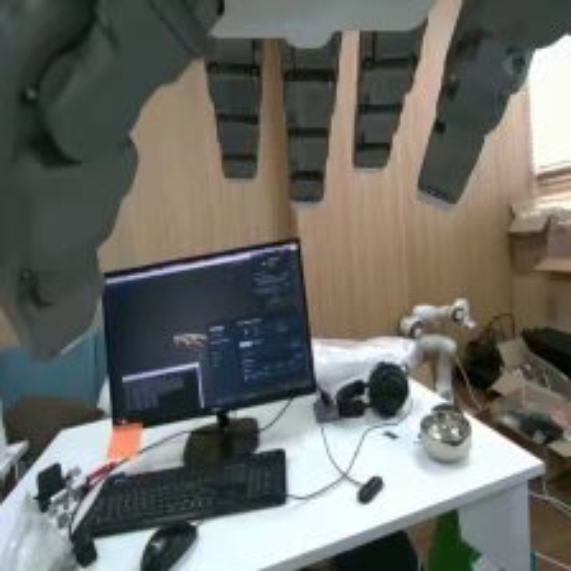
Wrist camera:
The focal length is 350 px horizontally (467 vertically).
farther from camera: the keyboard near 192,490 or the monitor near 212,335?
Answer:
monitor
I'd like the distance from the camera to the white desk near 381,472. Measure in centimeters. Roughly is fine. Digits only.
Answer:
77
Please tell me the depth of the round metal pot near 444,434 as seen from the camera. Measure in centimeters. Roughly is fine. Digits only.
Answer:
77
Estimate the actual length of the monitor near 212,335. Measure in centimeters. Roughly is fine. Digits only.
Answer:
53
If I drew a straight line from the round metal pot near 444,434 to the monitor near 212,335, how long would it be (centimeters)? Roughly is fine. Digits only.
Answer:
59
